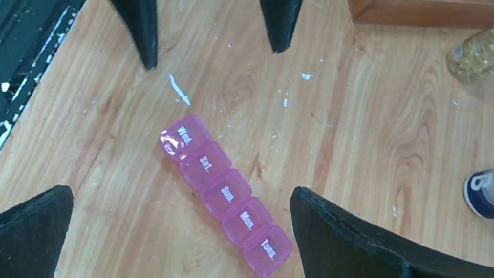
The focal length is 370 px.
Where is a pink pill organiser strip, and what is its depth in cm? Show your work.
Location: (205, 167)
Opposite edges: (174, 124), (279, 265)
Apparent size = √((279 − 174)² + (265 − 124)²) = 176 px
Real size ≈ 14.2 cm
Depth = focal length × real size ÷ apparent size = 370 × 14.2 ÷ 176 = 29.9 cm
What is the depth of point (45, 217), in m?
0.13
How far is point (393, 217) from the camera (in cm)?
36.3
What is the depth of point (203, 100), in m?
0.34
